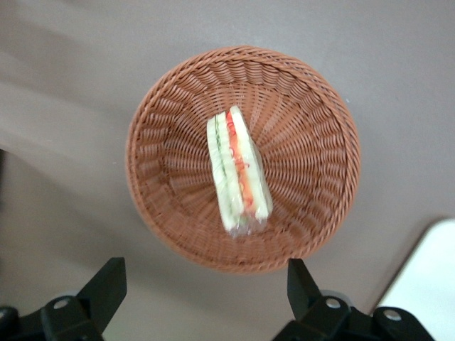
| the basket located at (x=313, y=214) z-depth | 37.8 cm |
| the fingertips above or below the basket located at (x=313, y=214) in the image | below |
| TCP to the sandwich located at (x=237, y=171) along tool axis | 14.0 cm |
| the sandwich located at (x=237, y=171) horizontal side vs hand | right |
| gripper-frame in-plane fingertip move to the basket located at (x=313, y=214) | 12.8 cm right, 3.8 cm down |
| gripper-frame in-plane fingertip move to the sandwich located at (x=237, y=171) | 2.2 cm right, 3.2 cm up |
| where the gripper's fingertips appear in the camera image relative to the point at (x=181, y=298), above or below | above |
